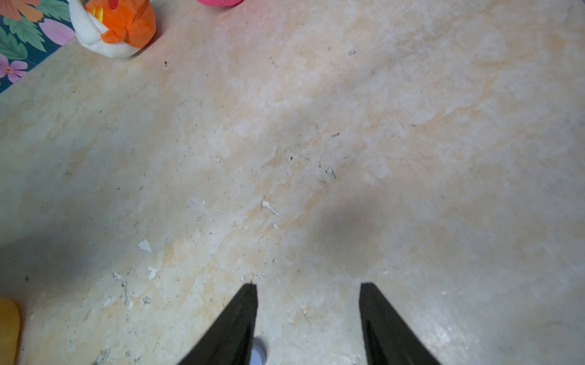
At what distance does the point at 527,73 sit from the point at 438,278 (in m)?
0.168

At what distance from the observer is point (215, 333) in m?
0.064

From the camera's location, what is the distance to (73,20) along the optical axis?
250mm

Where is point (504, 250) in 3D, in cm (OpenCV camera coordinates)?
(14.2, 4.6, 14.0)

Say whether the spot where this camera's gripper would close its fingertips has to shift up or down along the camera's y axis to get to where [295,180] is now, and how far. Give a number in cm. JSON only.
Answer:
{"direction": "up", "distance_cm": 4.9}

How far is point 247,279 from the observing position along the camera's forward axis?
0.181 meters

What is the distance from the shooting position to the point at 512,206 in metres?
0.145

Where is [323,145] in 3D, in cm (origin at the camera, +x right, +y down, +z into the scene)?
(2.5, -3.0, 19.2)

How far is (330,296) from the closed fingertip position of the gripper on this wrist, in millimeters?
79

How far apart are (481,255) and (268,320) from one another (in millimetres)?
165

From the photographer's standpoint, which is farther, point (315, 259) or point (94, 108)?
point (94, 108)

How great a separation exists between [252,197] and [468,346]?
0.188m

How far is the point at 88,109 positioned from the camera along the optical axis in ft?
0.988

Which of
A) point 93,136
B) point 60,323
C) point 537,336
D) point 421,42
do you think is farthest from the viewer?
point 93,136

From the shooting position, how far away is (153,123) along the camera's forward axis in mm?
258

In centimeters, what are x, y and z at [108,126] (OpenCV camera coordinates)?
(-25.9, -6.8, 28.0)

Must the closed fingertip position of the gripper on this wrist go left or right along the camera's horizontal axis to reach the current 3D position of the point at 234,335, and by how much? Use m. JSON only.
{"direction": "left", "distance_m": 0.022}

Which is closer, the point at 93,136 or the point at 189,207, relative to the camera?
the point at 189,207

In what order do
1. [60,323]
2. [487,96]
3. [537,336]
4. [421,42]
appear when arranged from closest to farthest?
[537,336] < [487,96] < [421,42] < [60,323]

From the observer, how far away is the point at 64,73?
342 mm

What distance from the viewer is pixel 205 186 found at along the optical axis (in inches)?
8.48

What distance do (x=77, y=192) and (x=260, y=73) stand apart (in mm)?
276

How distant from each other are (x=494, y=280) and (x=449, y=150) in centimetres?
9.0

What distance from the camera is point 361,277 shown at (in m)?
0.159

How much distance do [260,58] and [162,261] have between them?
0.231 metres

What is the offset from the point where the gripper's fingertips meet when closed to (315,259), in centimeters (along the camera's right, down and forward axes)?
(1.4, 1.2, 7.5)

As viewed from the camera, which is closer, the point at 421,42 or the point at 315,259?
the point at 315,259
